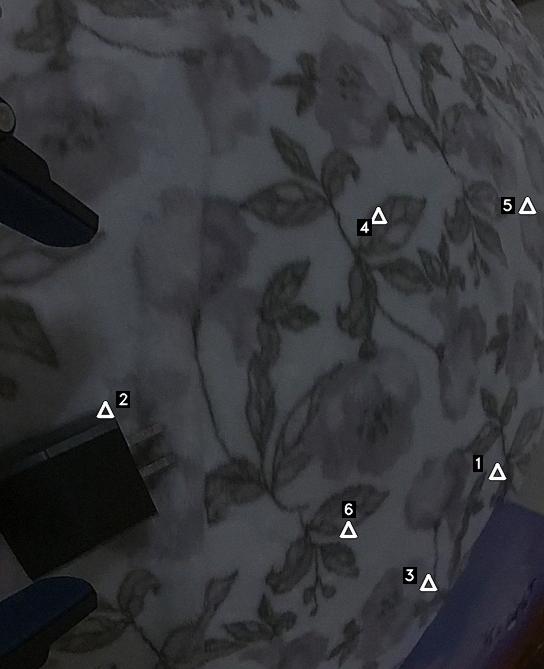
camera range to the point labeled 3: 24.4 centimetres
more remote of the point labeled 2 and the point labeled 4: the point labeled 4
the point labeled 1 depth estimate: 27.4 centimetres
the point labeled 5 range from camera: 28.6 centimetres
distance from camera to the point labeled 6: 20.5 centimetres
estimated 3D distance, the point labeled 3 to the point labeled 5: 28.8 centimetres
